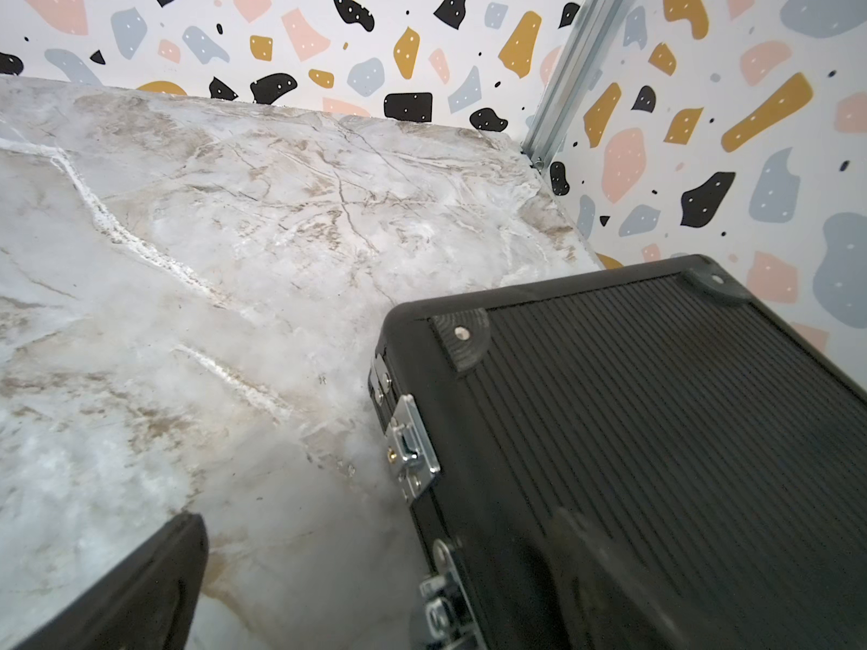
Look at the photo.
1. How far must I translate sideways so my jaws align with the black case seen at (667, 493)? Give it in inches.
Close to 3.5 inches to the right.
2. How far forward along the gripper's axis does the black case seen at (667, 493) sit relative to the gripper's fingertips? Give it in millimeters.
18 millimeters in the pointing direction.
